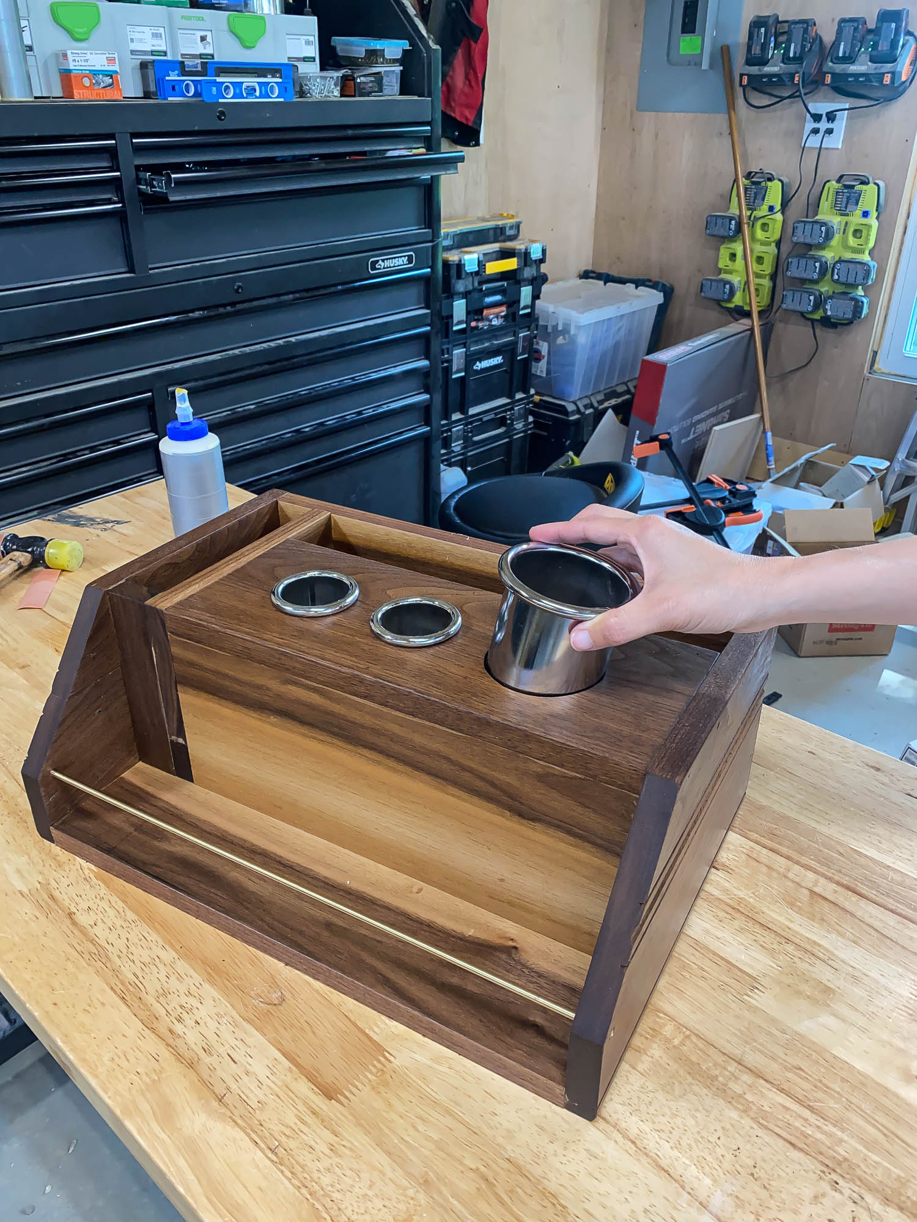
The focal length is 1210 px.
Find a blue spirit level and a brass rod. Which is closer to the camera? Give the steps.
Blue spirit level: at (217, 80), depth ≈ 160.0 cm
Brass rod: at (316, 897), depth ≈ 89.0 cm
Comparison: 89.0 < 160.0
Answer: brass rod
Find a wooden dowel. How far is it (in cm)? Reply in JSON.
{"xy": [746, 255], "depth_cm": 290.6}
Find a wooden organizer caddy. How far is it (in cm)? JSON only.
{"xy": [396, 784], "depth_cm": 89.2}
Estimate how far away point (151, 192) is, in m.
1.578
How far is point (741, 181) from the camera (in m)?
2.907
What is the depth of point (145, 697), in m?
0.990
